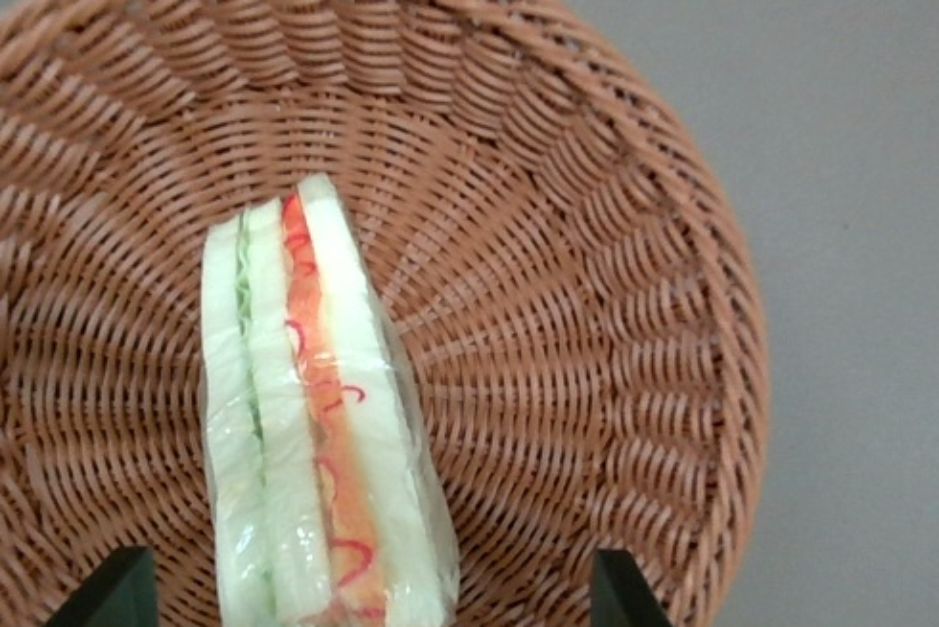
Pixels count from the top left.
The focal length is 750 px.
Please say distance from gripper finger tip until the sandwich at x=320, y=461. The sandwich at x=320, y=461 is 28 mm away.
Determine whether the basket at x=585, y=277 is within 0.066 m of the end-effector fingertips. No.
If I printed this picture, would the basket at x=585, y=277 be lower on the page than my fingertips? No.
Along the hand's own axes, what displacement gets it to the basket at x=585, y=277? It's 68 mm to the right, 51 mm up and 119 mm forward in the gripper's frame.
